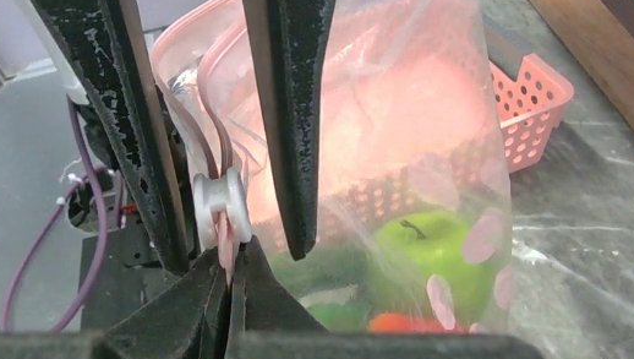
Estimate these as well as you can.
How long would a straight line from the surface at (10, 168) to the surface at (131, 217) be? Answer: approx. 20.2cm
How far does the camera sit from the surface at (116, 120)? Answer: approx. 9.6cm
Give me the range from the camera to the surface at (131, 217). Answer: approx. 50.7cm
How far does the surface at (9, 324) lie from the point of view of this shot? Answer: approx. 45.5cm
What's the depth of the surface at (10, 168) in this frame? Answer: approx. 58.7cm
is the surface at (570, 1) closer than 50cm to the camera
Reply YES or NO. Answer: NO
